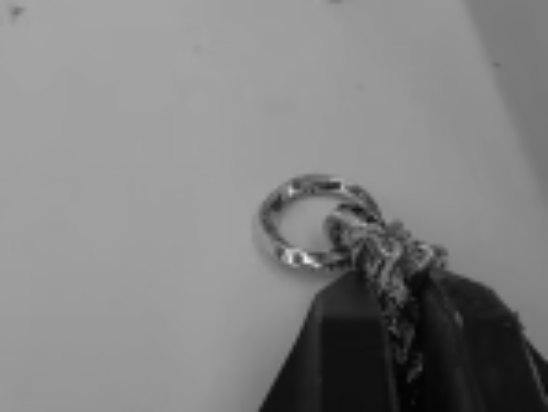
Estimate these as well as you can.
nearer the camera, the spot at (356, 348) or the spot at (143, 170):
The spot at (356, 348).
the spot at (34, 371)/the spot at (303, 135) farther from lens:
The spot at (303, 135).
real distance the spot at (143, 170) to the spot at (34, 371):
39 millimeters.
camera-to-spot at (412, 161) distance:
125 millimeters.
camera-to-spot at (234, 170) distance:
125 millimeters.
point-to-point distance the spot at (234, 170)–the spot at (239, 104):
17 millimeters.
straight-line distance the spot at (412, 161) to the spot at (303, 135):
21 millimeters.
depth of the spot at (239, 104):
137 millimeters.
